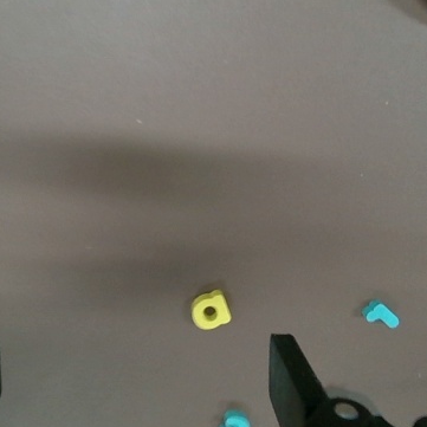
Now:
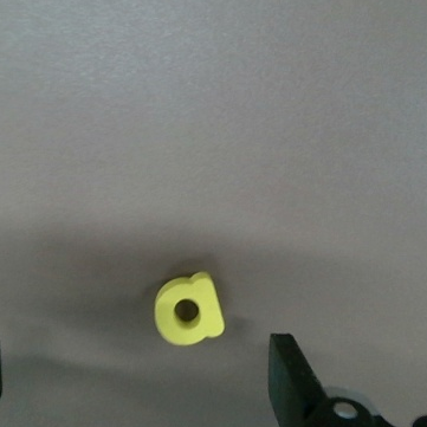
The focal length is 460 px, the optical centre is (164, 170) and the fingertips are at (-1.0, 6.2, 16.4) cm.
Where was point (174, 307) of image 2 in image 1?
[202, 310]
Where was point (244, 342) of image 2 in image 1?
[242, 324]
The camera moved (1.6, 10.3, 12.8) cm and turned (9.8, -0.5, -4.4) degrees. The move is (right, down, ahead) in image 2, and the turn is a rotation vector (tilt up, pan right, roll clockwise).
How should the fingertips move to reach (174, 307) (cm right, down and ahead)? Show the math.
In image 1: (202, 310)
Lens distortion: small
Without the rotation = (202, 310) rotated by (-9.8, 0.5, 4.4) degrees = (194, 405)
Shift in y = 405 - 307 = 98 px
Pixels from centre = 405 - 170 = 235 px
Depth = (focal length * move down - pixels from centre * move ahead) / shift = (460 * 10.3 - 235 * 12.8) / 98 = (4738 - 3008) / 98 = 1730 / 98 = 17.7 cm
Right of the camera = (x - centre x) * depth / focal length = (174 - 164) * 17.7 / 460 = 0.4 cm
Down from the camera = (y - centre y) * depth / focal length = (307 - 170) * 17.7 / 460 = 5.3 cm
From the fingertips = (right, down, depth) - fingertips = (0.4, 5.3, 17.7) - (-1.0, 6.2, 16.4) = (1.4, -0.9, 1.3) cm
Would the fingertips close on that exact spot? maybe
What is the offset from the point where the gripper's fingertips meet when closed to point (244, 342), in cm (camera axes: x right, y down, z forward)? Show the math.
In image 1: (242, 324)
Lens distortion: small
Without the rotation = (242, 324) rotated by (-9.8, 0.5, 4.4) degrees = (236, 424)
Shift in y = 424 - 342 = 82 px
Pixels from centre = 424 - 170 = 254 px
Depth = (focal length * move down - pixels from centre * move ahead) / shift = (460 * 10.3 - 254 * 12.8) / 82 = (4738 - 3251.2) / 82 = 1486.8 / 82 = 18.1 cm
Right of the camera = (x - centre x) * depth / focal length = (244 - 164) * 18.1 / 460 = 3.1 cm
Down from the camera = (y - centre y) * depth / focal length = (342 - 170) * 18.1 / 460 = 6.8 cm
From the fingertips = (right, down, depth) - fingertips = (3.1, 6.8, 18.1) - (-1.0, 6.2, 16.4) = (4.1, 0.6, 1.7) cm
Would the fingertips close on that exact spot? no
